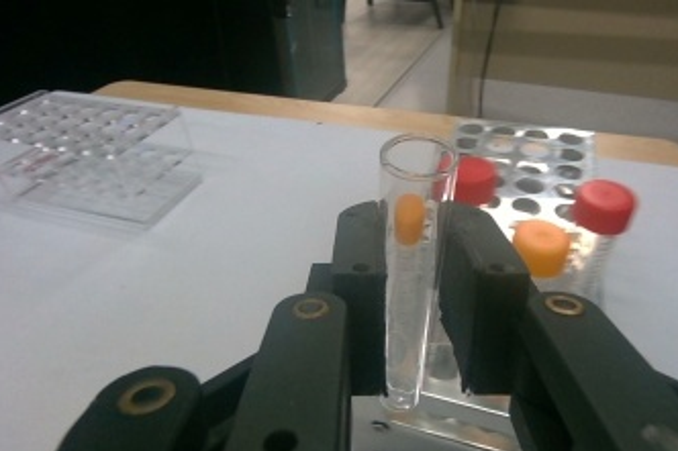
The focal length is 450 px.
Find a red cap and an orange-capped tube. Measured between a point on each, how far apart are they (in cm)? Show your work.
Red cap: at (603, 207), depth ≈ 15.7 cm
Orange-capped tube: at (540, 239), depth ≈ 15.2 cm
Gap across the image ≈ 2.7 cm
Depth gap = 15.7 - 15.2 = 0.5 cm
Straight-line distance = √(gap across the image² + depth gap²) = √(2.7² + 0.5²) = 2.7 cm
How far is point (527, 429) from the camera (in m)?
0.074
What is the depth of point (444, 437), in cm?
18.6
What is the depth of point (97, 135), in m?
0.353
